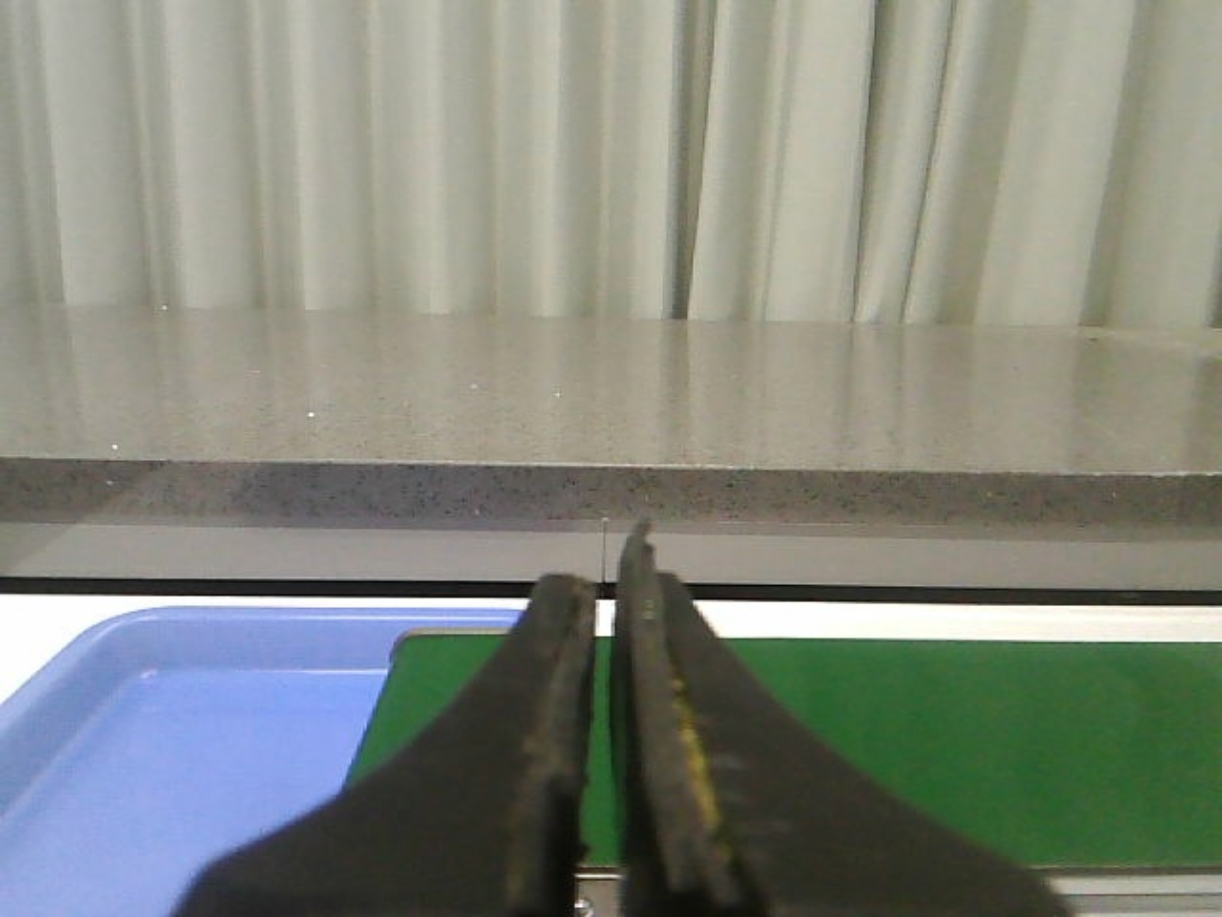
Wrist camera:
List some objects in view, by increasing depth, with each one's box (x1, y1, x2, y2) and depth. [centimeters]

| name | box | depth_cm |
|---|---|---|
| green mat | [349, 634, 1222, 869] | 36.1 |
| blue tray | [0, 608, 516, 917] | 46.5 |
| white curtain | [0, 0, 1222, 327] | 113.3 |

